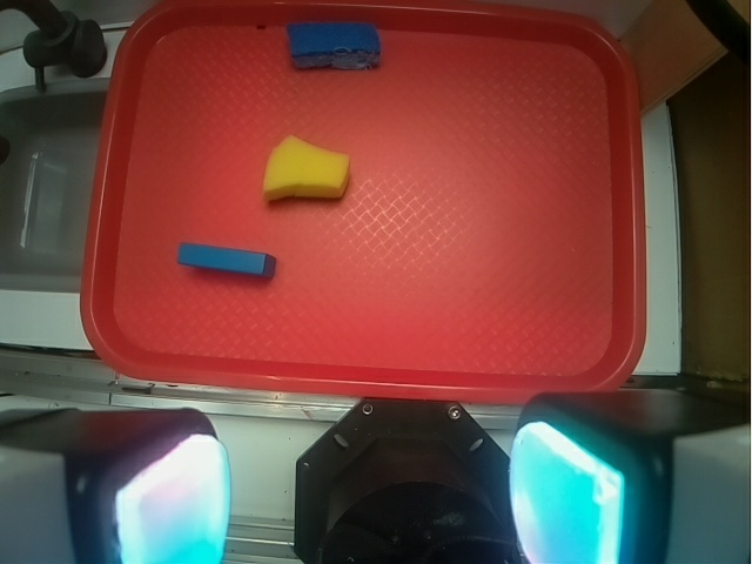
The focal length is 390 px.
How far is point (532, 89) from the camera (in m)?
0.298
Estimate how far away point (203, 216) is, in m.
0.296
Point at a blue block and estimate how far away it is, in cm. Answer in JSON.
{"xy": [192, 255], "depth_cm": 26.6}
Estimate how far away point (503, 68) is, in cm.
30.0
